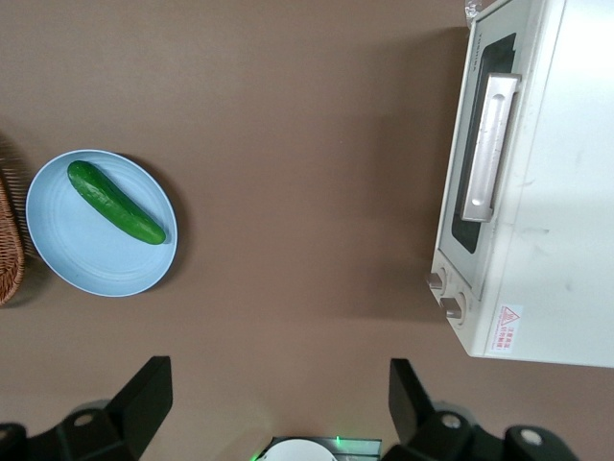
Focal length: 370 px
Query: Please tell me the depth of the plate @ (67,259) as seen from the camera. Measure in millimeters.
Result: About 568 mm from the camera.
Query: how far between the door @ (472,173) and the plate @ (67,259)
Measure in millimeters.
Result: Around 582 mm, point to point.
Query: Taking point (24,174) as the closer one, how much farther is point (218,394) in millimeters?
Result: Something like 103 mm.
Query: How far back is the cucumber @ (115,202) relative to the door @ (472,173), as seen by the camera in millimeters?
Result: 171 mm behind.
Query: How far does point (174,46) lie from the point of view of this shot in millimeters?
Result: Depth: 493 mm.
